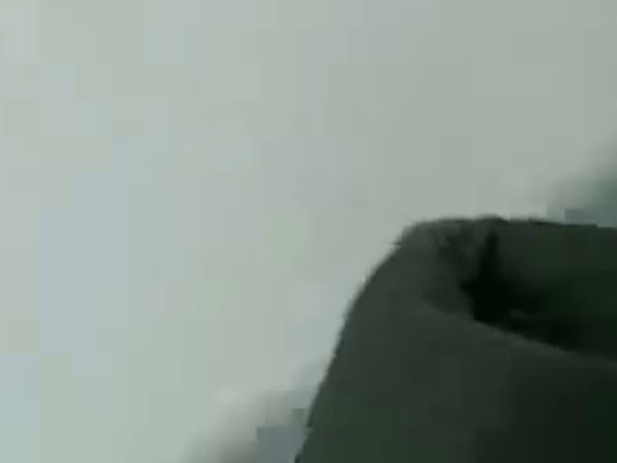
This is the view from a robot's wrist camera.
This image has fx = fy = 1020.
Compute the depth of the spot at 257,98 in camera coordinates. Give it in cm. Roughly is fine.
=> Approximately 42 centimeters.
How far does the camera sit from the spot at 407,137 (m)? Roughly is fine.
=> Approximately 0.46 meters.
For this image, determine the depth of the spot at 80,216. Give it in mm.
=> Approximately 413 millimeters.
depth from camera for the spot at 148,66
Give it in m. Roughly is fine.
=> Approximately 0.40 meters.
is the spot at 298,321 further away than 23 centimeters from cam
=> Yes.
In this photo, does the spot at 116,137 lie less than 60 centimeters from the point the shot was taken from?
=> Yes.
